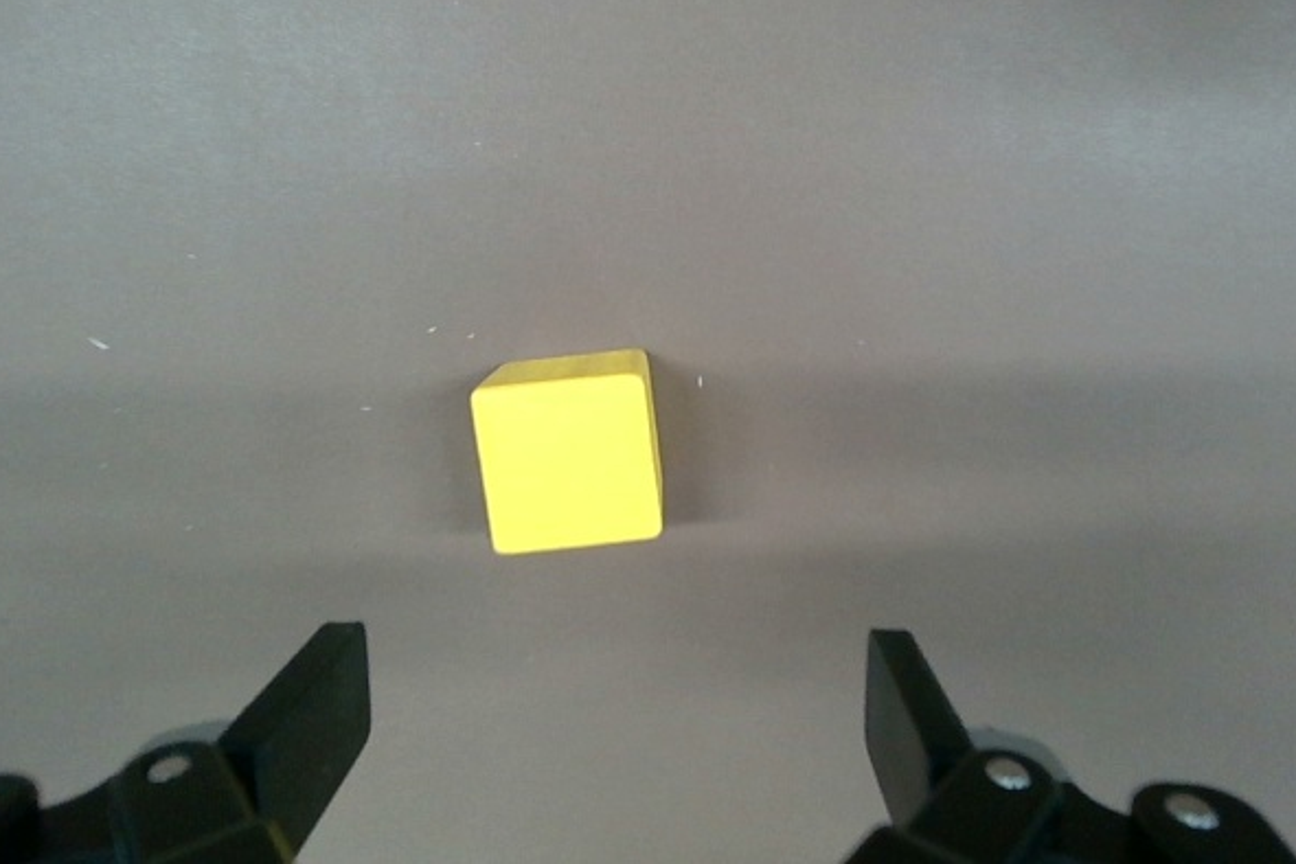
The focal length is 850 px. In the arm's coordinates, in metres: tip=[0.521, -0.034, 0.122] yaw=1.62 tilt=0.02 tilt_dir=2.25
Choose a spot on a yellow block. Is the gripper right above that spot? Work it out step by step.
Yellow block: at (566, 426)
Where the gripper would land: (635, 522)
Gap right in the picture ~ -0.018 m
Gap up in the picture ~ 0.028 m
Picture right, in the arm's axes = (cos(yaw), sin(yaw)) = (cos(1.62), sin(1.62)) = (-0.049, 0.999)
Picture up, in the arm's axes = (-sin(yaw), cos(yaw)) = (-0.999, -0.049)
Move = gap right * picture right + gap up * picture up = -0.018 * (-0.049, 0.999) + 0.028 * (-0.999, -0.049) = (-0.027, -0.019) m
Goal = tip + move = (0.521, -0.034) + (-0.027, -0.019) = (0.494, -0.053) m
Length of the move = sqrt((-0.027)**2 + (-0.019)**2) = 0.033 m
Lined up (within 0.02 m)? 0.033 >= 0.02, so no
